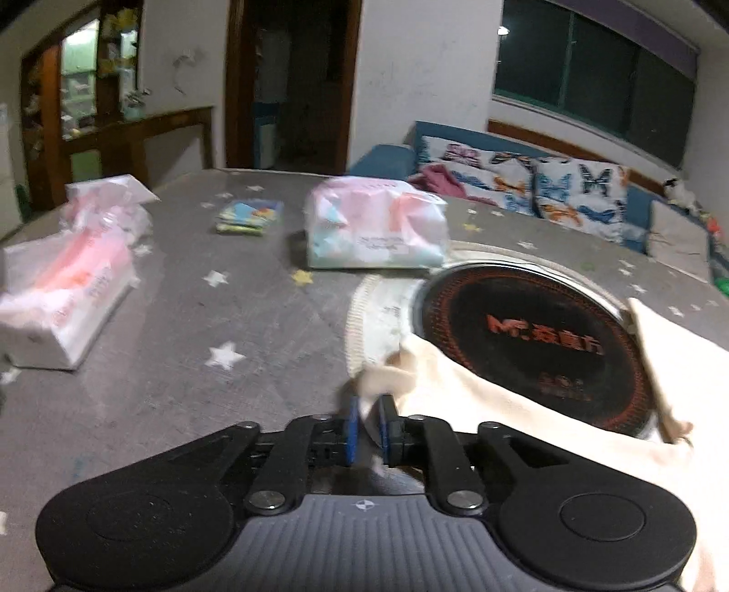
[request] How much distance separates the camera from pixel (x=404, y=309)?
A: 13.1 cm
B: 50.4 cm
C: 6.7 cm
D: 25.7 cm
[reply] D
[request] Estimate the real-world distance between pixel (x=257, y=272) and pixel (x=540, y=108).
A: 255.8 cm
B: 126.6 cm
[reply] A
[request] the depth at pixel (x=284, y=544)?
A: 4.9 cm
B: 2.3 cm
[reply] A
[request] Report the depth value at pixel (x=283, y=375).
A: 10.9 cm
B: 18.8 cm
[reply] B
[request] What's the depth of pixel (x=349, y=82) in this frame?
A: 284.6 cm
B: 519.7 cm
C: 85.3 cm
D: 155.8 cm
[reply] D
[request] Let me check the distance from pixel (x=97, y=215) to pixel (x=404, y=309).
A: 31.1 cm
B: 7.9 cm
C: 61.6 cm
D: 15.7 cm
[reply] A
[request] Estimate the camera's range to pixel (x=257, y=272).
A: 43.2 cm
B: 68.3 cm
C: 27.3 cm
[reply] C
